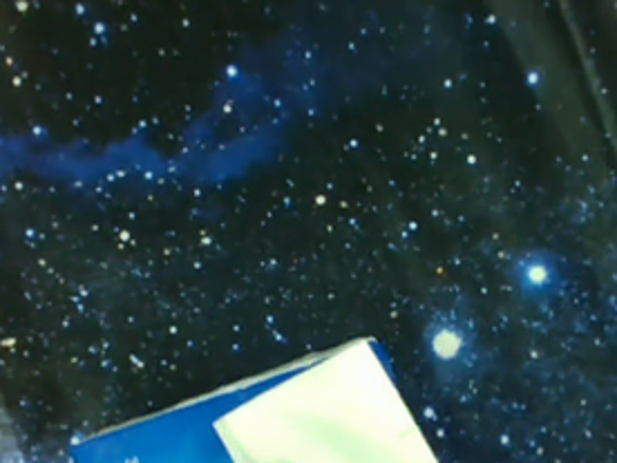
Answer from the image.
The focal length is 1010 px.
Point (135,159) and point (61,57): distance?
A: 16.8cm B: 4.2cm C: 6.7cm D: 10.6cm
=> B
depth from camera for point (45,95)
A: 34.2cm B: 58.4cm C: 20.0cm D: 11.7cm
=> A
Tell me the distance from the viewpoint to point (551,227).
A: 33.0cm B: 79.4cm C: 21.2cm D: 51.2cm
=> A
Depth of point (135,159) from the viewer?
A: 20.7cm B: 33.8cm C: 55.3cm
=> B
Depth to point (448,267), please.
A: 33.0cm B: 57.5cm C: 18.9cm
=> A
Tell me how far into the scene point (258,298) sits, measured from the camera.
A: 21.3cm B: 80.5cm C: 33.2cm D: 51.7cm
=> C
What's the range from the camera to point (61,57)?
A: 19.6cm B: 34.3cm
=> B
